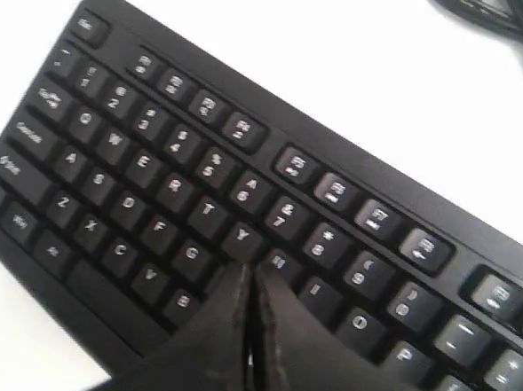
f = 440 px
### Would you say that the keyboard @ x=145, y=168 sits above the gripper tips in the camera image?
Yes.

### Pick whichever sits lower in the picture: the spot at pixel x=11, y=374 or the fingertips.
The spot at pixel x=11, y=374.

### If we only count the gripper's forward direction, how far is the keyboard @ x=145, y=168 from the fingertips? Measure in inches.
3.4 in.

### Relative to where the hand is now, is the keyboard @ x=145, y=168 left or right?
Left.

